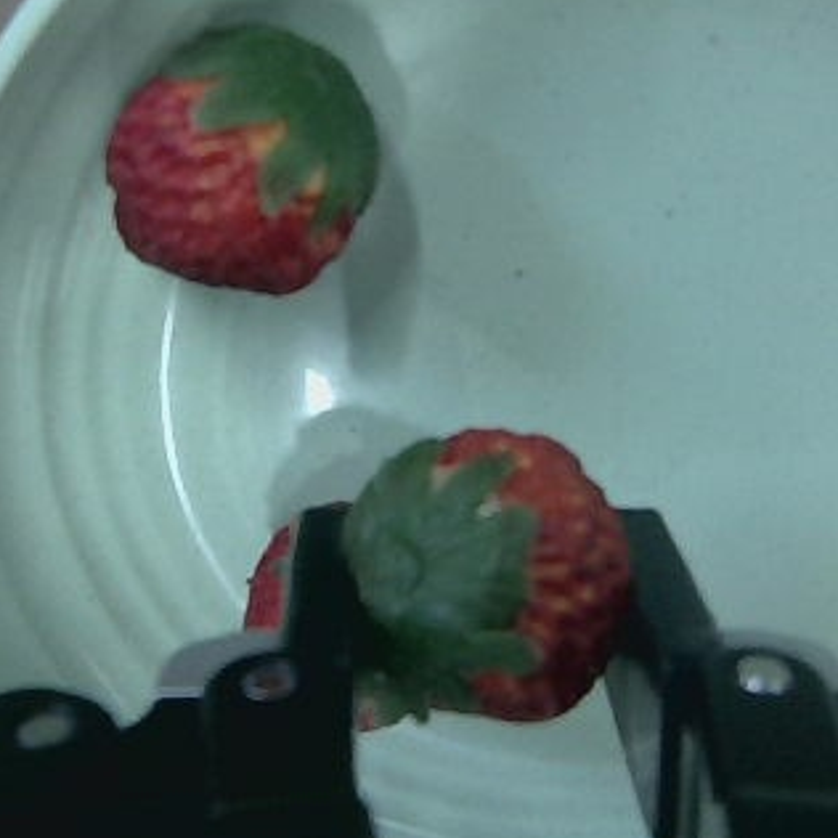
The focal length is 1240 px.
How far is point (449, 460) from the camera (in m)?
0.14
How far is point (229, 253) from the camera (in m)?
0.14
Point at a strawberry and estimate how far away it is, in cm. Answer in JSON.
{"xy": [247, 149], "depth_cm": 13.7}
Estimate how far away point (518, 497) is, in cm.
13.4
